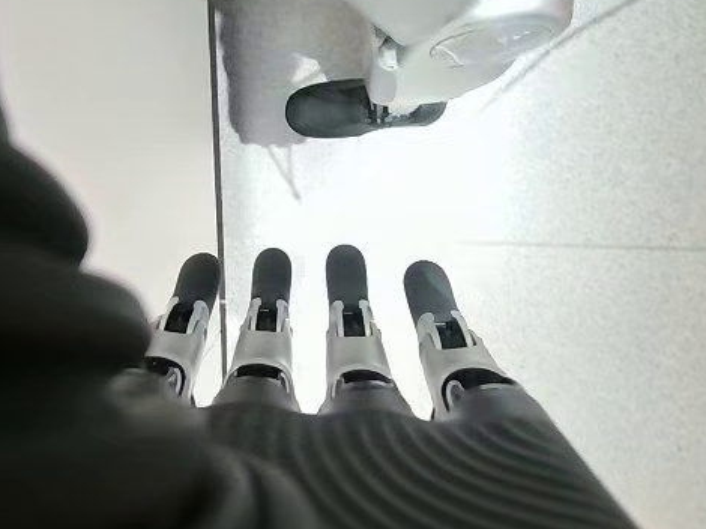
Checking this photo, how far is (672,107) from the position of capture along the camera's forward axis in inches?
20.94

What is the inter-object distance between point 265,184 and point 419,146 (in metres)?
0.187

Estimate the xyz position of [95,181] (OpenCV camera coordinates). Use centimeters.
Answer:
(-16.3, -5.3, 26.1)

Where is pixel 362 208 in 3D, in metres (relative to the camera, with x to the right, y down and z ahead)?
(0.010, -0.069, 0.556)

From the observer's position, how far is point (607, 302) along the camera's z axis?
57.8 cm

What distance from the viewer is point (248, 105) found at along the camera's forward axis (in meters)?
0.524

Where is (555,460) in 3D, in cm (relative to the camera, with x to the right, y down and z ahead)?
(2.8, 2.8, 7.0)

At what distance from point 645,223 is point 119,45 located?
0.557 m

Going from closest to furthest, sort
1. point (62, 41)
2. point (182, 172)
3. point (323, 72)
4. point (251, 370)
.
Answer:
point (251, 370)
point (62, 41)
point (182, 172)
point (323, 72)

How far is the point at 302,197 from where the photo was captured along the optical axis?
55.1cm

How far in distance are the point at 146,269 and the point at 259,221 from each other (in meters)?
0.235

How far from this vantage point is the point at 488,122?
537mm

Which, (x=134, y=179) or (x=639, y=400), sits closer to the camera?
(x=134, y=179)

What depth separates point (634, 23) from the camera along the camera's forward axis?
516 mm

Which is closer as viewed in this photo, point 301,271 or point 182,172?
point 182,172

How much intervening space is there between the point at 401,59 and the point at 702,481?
65.9cm

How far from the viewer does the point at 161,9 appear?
33.7 cm

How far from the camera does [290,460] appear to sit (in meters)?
0.061

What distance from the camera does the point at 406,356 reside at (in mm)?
598

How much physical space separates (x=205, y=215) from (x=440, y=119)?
0.288 metres

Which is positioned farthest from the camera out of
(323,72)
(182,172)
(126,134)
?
(323,72)

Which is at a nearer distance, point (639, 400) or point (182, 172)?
point (182, 172)

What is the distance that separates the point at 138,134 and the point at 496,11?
242 millimetres
